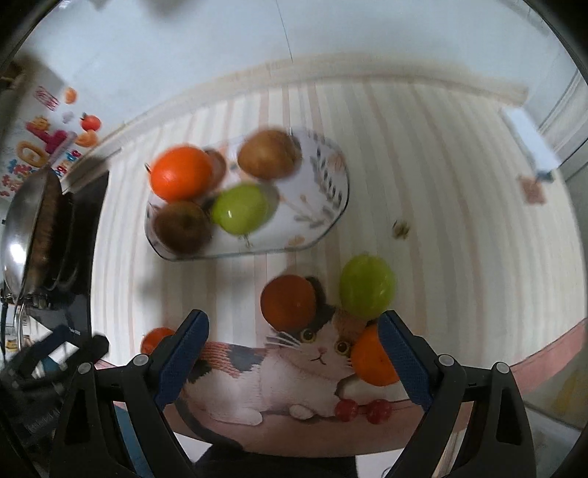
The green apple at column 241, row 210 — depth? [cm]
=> Approx. 22.0 centimeters
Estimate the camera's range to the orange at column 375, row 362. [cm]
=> Approx. 17.2 centimeters
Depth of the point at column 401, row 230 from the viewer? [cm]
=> Approx. 23.7 centimeters
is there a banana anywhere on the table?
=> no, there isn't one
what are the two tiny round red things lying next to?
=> they're next to an orange round fruit, just below it on the table.
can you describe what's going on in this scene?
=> a dark gripper is reaching over a light wood-look table with a pattern printed on its near part. round fruit-like items in orange, green, brown and red are scattered around, and some sit in a pale, dark-rimmed container with more than one section. there's a shiny metal item over on the left and blurry reflections across the view.
